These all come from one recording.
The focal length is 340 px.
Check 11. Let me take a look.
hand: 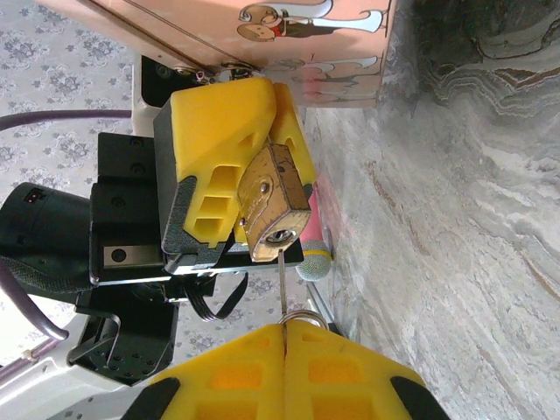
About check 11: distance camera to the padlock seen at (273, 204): 4 inches
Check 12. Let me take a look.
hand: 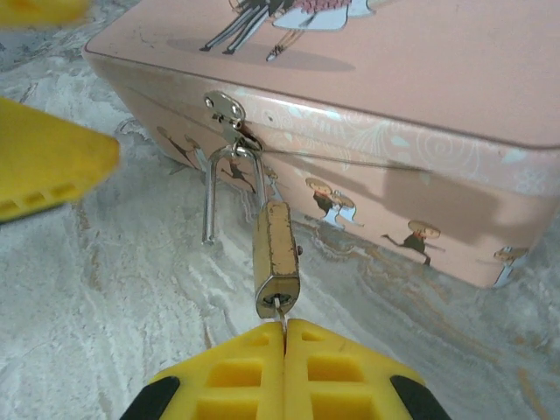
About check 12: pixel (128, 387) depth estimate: 6 inches
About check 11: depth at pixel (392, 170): 10 inches
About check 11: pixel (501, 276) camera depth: 6 inches
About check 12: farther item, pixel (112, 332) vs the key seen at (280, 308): pixel (112, 332)
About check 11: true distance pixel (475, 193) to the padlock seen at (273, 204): 5 inches
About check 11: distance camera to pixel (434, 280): 8 inches
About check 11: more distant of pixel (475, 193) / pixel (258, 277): pixel (258, 277)
